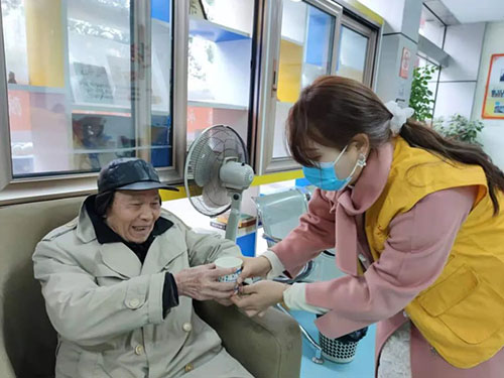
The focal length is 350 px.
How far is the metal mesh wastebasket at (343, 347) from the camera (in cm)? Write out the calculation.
Edge pixels: (318, 339), (367, 332)
Real size ~ 29.0 cm
Apparent size = sqrt((367 - 318)**2 + (339 - 332)**2) = 49 px
Depth = focal length * real size / apparent size = 350 * 29.0 / 49 = 207.1 cm
